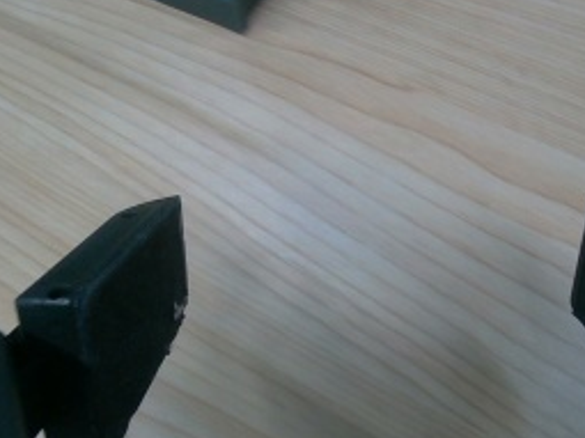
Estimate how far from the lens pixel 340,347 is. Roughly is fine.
It's 12cm away.
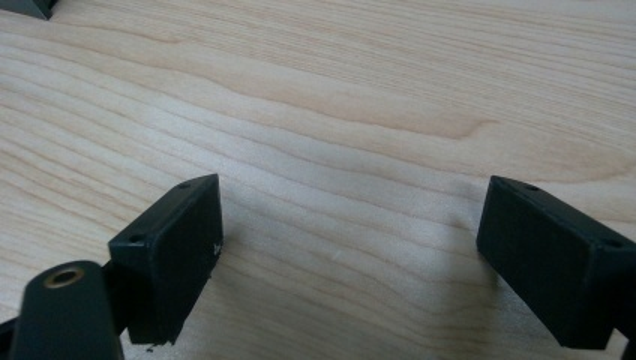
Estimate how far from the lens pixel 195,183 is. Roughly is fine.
It's 8cm away.
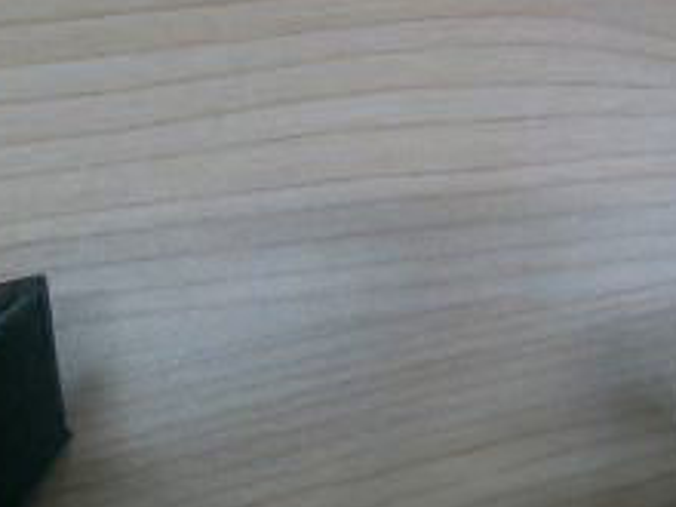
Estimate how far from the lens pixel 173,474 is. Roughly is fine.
It's 10cm away.
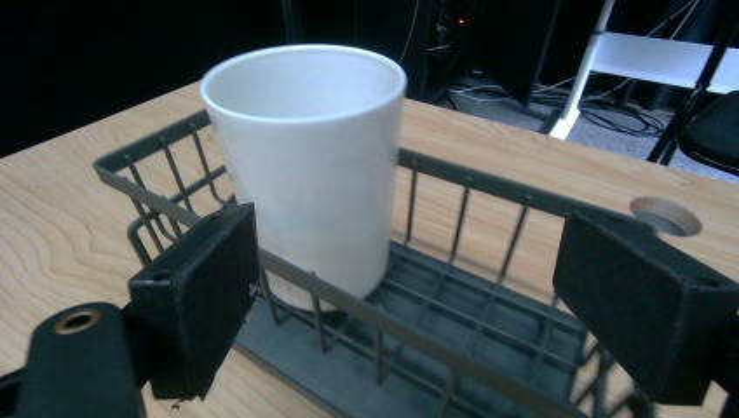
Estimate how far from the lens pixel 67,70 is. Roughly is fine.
It's 90cm away.
